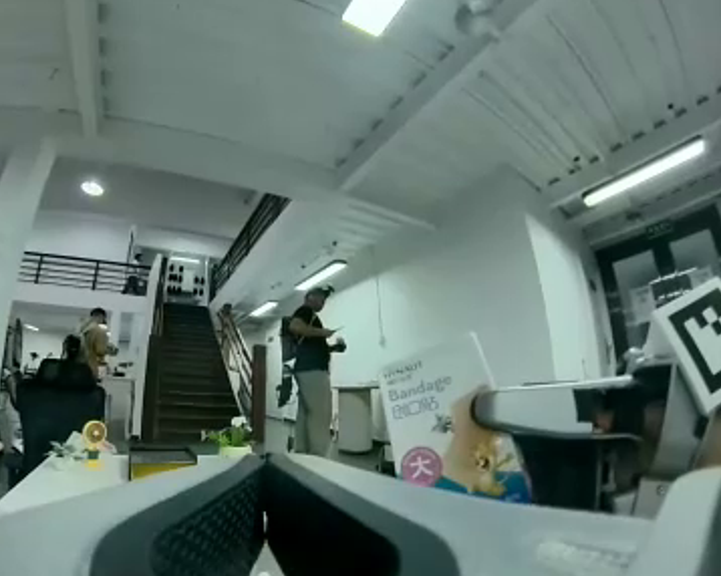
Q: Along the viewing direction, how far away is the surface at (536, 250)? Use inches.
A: Its depth is about 104.8 in.
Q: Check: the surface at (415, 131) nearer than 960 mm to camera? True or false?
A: False.
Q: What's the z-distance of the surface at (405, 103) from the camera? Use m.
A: Depth: 2.030 m.
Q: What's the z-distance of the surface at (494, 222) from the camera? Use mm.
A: Looks like 2925 mm.
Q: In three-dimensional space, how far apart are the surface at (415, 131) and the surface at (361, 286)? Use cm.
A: My estimate is 227.6 cm.
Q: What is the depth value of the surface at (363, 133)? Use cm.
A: 234.9 cm.
